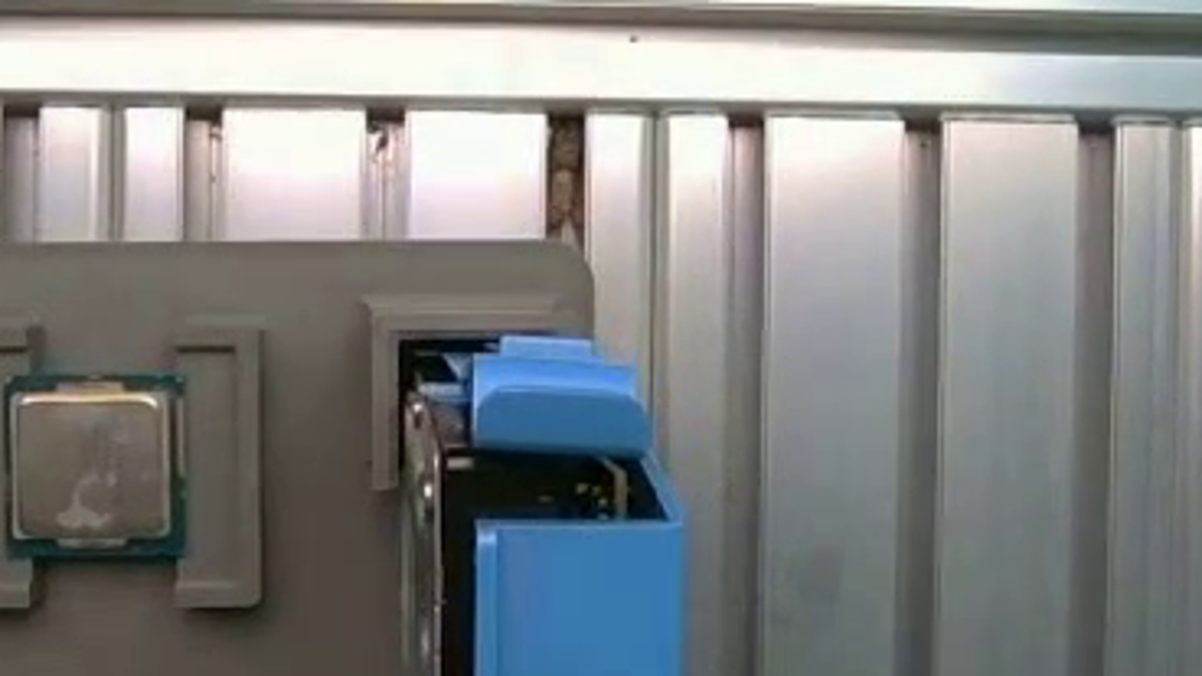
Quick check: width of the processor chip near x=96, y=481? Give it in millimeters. The processor chip near x=96, y=481 is roughly 34 millimeters across.
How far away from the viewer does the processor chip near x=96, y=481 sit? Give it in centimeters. The processor chip near x=96, y=481 appears at a camera distance of 26.3 centimeters.
